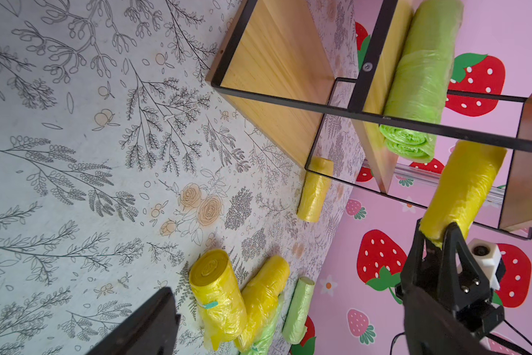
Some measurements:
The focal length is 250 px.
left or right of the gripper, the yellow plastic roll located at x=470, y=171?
right
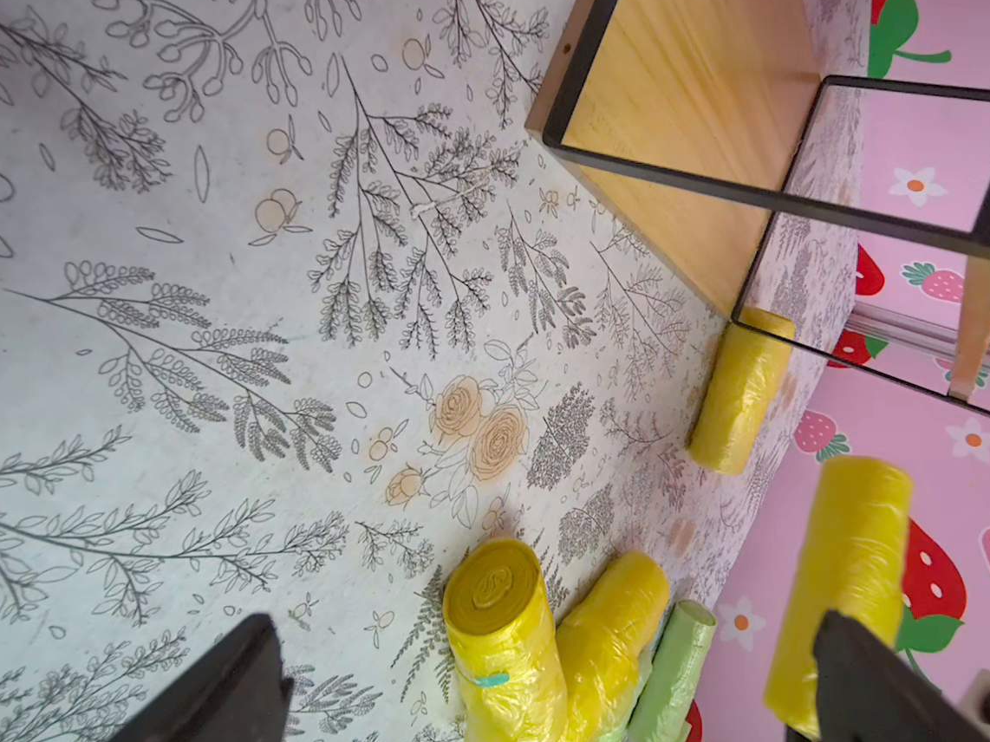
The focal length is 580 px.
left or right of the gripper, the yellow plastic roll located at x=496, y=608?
left
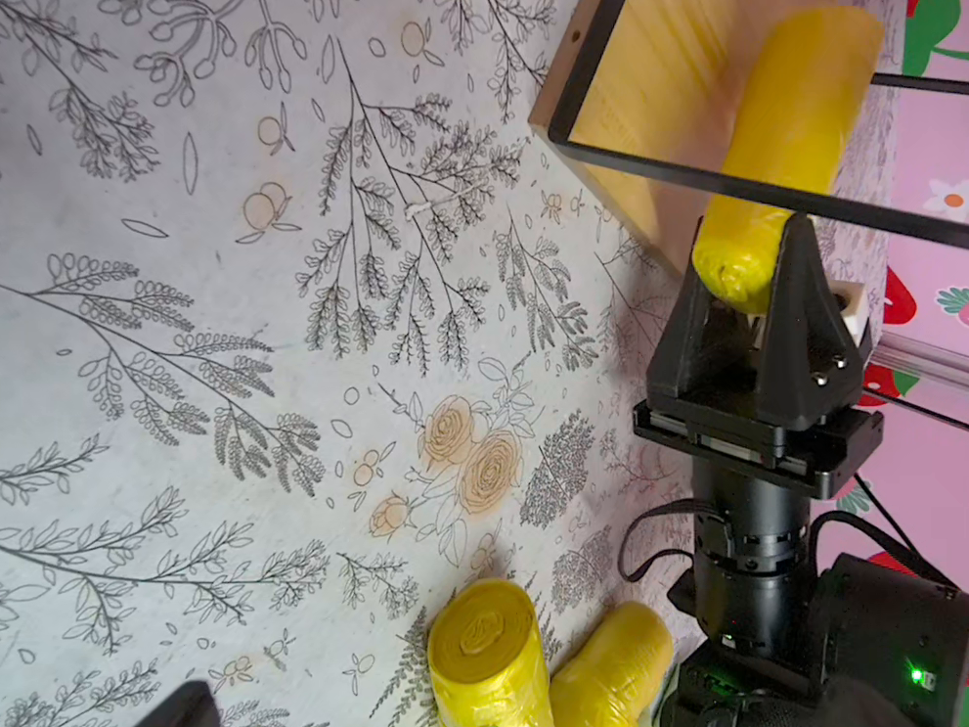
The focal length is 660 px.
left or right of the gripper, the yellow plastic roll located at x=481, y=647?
left
